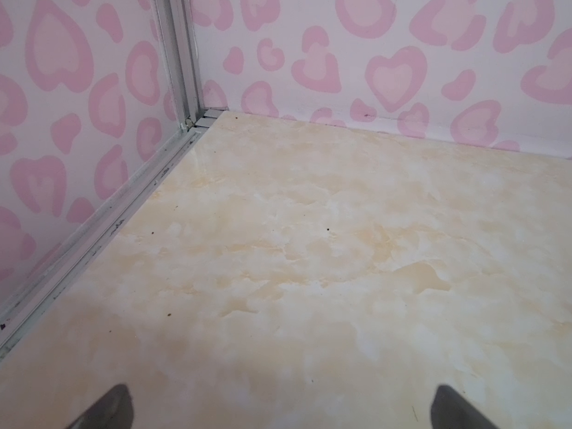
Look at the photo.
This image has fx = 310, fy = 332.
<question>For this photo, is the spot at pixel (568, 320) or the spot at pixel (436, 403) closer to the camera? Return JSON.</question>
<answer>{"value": "spot at pixel (436, 403)"}</answer>
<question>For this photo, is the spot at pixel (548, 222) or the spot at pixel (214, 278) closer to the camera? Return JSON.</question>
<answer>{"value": "spot at pixel (214, 278)"}</answer>
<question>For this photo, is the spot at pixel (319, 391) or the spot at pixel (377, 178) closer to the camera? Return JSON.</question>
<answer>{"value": "spot at pixel (319, 391)"}</answer>
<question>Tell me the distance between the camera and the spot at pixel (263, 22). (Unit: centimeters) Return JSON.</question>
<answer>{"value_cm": 41.2}</answer>
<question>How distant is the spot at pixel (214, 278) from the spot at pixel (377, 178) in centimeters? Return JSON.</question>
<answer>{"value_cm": 20.3}</answer>
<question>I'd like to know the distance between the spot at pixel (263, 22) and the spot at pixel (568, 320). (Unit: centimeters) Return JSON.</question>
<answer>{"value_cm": 42.6}</answer>
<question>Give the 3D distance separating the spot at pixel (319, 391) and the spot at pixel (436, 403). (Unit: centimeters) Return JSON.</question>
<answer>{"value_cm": 10.9}</answer>
